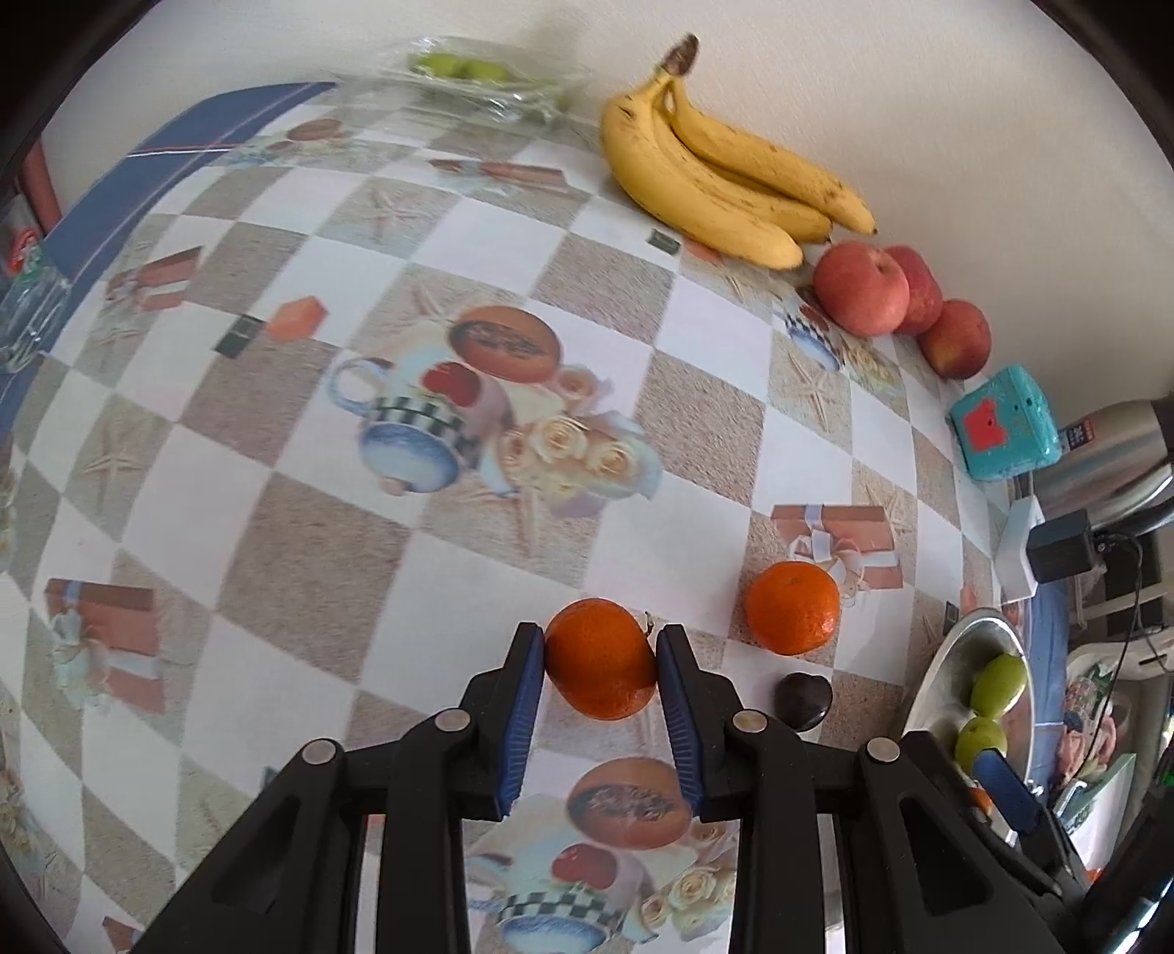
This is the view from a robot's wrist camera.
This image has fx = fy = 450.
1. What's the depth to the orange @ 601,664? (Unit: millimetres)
roughly 111 millimetres
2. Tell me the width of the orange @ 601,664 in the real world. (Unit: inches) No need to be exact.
roughly 1 inch
